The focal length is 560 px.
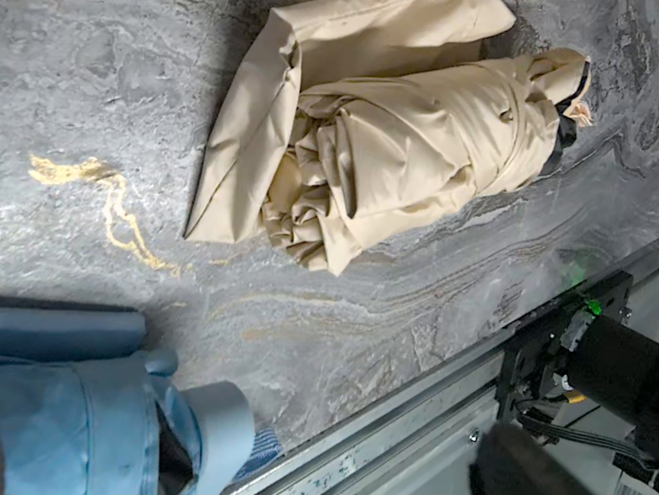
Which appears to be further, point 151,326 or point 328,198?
point 151,326

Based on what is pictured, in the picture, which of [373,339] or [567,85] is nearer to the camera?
[567,85]

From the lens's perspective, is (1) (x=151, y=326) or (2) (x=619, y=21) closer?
(1) (x=151, y=326)

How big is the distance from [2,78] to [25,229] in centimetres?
4.6

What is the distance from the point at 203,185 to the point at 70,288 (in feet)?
0.187

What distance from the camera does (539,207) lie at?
0.414 metres

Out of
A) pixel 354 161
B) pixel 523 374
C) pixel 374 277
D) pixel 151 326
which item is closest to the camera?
pixel 354 161

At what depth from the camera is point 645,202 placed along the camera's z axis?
56.2 centimetres

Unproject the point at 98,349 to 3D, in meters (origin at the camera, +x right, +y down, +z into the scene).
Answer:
(-0.080, 0.032, 0.192)

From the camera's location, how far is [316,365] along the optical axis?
304 mm

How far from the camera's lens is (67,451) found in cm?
16.2

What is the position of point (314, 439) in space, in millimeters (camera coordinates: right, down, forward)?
(-12, 95, 331)

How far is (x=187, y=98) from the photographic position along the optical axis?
0.187 m

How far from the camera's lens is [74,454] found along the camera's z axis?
16.3 cm

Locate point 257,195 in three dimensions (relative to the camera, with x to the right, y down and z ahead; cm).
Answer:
(-2.7, -1.9, 20.3)

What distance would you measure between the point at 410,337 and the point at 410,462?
97 mm

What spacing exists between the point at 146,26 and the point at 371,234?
10.7cm

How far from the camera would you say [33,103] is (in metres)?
0.151

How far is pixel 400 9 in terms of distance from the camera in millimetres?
233

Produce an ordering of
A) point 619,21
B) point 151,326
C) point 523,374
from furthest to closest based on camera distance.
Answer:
point 523,374
point 619,21
point 151,326

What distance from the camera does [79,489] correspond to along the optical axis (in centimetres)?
16.4

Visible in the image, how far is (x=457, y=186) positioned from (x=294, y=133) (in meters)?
0.073

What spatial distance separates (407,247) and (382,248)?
2.2 cm
